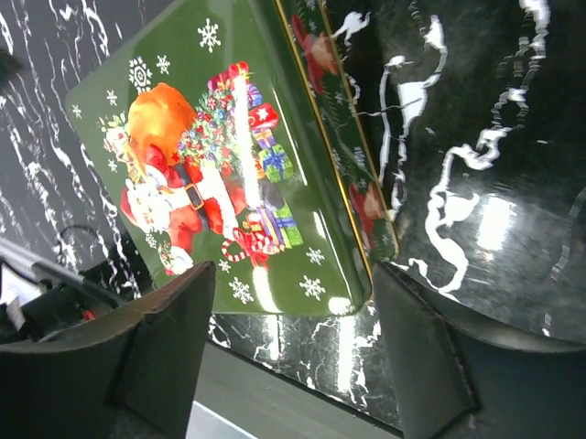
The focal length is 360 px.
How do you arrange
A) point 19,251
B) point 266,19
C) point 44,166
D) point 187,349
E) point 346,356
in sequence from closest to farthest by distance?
point 187,349
point 266,19
point 346,356
point 44,166
point 19,251

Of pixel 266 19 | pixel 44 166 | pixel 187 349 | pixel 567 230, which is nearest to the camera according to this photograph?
pixel 187 349

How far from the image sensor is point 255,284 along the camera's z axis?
20.5cm

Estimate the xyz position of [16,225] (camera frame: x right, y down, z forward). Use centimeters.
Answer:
(-42.0, 0.3, 53.2)

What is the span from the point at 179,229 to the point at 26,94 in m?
0.290

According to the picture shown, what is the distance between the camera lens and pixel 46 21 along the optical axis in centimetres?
30.2

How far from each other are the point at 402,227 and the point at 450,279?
4.2cm

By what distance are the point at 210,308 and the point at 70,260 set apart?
0.432m

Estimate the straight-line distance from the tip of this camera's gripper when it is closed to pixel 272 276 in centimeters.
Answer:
4.8

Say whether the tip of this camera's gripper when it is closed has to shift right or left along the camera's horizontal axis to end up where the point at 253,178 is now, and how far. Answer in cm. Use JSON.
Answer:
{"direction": "left", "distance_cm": 1.9}

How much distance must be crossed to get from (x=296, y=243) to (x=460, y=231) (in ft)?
0.302

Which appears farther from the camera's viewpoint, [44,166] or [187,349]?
[44,166]

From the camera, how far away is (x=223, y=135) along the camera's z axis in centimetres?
17.0

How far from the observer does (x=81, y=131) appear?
0.233 metres

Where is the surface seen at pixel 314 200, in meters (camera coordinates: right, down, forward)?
(0.008, -0.010, 0.162)

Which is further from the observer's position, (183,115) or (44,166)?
(44,166)

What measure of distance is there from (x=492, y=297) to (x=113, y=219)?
0.358 meters

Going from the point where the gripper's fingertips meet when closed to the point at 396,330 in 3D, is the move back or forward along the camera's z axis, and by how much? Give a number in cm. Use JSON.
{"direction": "back", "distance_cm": 2.9}

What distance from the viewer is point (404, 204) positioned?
0.206 m

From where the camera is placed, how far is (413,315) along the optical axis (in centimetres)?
10.2

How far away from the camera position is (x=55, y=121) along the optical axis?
0.358m

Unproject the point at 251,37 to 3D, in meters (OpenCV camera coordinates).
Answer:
(-0.018, -0.075, 0.144)

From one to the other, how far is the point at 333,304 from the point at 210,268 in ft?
0.217

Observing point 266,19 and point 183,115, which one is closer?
point 266,19

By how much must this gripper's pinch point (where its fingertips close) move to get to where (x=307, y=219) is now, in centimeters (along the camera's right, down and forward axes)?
(0.7, -2.1, 1.8)

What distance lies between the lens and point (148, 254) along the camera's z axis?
0.252 meters

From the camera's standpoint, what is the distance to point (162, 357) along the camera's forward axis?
0.315 ft
